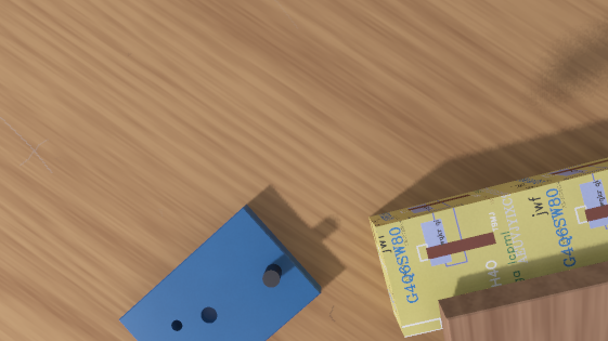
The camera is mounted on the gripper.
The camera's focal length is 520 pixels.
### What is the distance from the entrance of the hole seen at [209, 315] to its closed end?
0.4 cm.

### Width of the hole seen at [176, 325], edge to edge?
0.5 cm.

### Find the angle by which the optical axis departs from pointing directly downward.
3 degrees.

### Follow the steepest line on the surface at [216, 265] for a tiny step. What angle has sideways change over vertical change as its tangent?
90 degrees.

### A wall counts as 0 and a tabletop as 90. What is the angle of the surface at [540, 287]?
28 degrees.

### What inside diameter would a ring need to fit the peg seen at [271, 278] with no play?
0.7 cm.

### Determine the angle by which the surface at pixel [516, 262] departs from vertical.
90 degrees.

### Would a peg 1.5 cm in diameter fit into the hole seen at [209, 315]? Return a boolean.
False

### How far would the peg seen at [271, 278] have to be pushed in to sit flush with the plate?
1.1 cm.

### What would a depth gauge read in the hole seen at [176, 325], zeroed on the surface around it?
0.6 cm.

